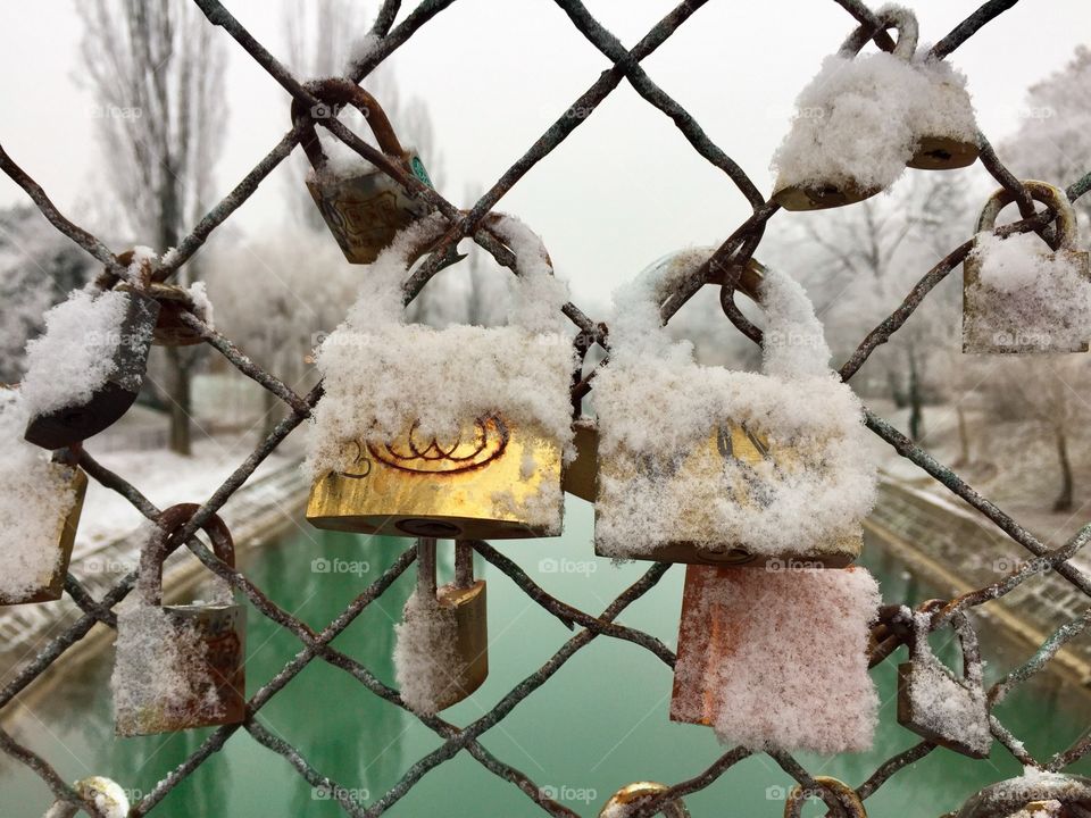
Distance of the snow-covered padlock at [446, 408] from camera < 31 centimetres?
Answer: Yep.
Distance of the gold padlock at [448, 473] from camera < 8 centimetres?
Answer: Nope.
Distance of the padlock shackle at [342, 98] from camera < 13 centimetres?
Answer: Nope.
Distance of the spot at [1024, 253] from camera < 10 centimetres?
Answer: Nope.
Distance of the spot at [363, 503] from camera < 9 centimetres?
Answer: Nope.
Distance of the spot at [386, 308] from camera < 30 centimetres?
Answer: Yep.
